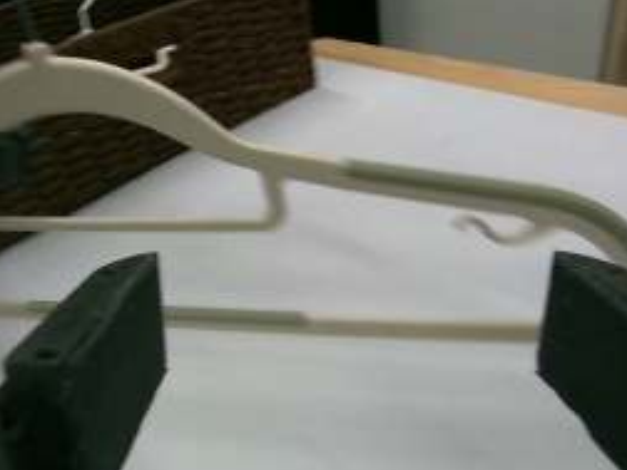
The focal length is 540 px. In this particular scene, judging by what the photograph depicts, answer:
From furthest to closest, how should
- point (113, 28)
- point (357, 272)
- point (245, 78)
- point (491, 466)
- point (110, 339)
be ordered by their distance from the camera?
point (245, 78)
point (113, 28)
point (357, 272)
point (491, 466)
point (110, 339)

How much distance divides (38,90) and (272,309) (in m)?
0.170

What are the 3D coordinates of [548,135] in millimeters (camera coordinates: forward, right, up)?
(416, 179, 76)

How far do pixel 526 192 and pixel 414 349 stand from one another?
0.439ft

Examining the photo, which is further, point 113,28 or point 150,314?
point 113,28

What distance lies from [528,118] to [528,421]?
11.21 inches

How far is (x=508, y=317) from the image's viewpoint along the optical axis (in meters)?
0.281

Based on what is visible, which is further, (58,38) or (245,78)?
(58,38)

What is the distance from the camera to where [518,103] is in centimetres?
46.6

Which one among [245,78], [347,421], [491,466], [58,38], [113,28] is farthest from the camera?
[58,38]

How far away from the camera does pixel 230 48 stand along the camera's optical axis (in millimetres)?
481

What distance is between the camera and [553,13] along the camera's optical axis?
1.409 m

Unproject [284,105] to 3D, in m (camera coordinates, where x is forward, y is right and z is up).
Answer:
(0.542, -0.029, 0.129)

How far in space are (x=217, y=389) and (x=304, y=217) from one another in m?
0.149

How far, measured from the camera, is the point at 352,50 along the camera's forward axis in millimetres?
657

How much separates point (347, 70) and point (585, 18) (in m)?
1.075

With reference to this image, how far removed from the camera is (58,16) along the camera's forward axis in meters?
0.609

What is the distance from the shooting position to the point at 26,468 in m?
0.065

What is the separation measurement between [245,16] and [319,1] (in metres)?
1.052

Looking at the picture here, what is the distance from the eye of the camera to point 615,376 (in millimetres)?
80

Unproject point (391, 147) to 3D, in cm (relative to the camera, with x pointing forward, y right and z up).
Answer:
(44.1, 6.3, 7.0)

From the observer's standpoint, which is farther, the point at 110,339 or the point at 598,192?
the point at 598,192

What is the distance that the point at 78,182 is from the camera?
1.414ft
